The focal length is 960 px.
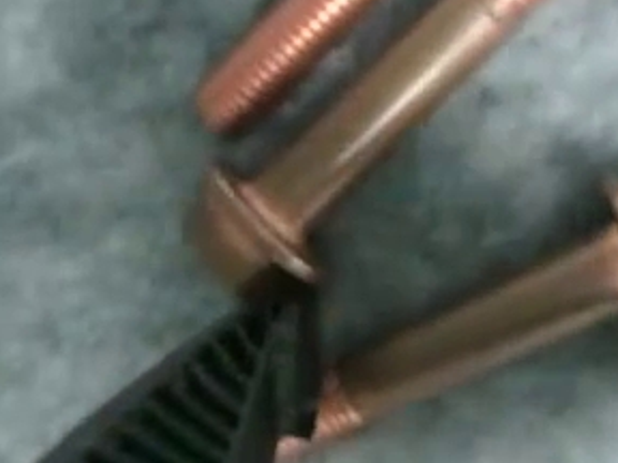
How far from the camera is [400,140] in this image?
12.1 centimetres

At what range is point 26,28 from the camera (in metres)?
0.132

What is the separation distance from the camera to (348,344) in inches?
5.08

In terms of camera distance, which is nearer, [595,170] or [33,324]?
[595,170]

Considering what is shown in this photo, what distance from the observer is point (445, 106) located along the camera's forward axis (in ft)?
0.395

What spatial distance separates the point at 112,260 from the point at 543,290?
58mm

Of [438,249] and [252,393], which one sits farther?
[438,249]

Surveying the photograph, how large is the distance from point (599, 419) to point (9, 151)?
0.281 feet

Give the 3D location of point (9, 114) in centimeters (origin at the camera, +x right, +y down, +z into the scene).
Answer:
(-4.0, -1.6, 13.4)

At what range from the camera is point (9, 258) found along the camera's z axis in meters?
0.137

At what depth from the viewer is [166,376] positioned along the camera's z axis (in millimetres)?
104

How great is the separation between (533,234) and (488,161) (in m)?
0.011

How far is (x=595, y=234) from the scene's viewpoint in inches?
4.57

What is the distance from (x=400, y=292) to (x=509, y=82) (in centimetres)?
3.1

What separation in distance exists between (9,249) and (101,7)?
0.035 m

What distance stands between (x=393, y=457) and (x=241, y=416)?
0.037 m

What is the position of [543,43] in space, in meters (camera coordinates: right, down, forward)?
(0.029, -0.023, 0.117)

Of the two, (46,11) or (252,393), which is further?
(46,11)

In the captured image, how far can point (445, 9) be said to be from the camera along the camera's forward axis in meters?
0.114

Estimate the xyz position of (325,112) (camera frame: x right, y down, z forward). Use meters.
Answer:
(0.002, -0.015, 0.120)

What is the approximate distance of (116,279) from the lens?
135 millimetres
